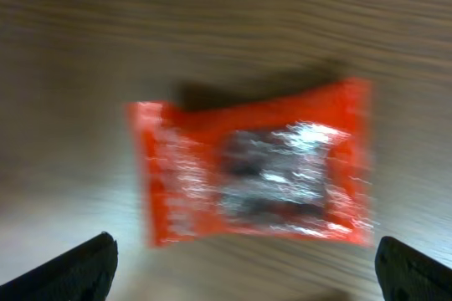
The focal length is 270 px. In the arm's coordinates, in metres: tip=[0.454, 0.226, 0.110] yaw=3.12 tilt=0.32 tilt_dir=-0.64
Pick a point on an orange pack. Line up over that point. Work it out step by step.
Orange pack: at (256, 166)
Spot straight below the gripper: (281, 172)
Gap right in the picture ≈ -0.016 m
Gap up in the picture ≈ 0.003 m
Picture right, in the arm's axes = (cos(yaw), sin(yaw)) = (cos(3.12), sin(3.12)) = (-1.000, 0.022)
Picture up, in the arm's axes = (-sin(yaw), cos(yaw)) = (-0.022, -1.000)
Move = gap right × picture right + gap up × picture up = -0.016 × (-1.000, 0.022) + 0.003 × (-0.022, -1.000) = (0.016, -0.003) m
New position = tip + move = (0.454, 0.226) + (0.016, -0.003) = (0.470, 0.223) m
Distance to move = √(0.016² + (-0.003)²) = 0.016 m
Lined up to begin with (within 0.02 m)? 0.016 < 0.02, so yes
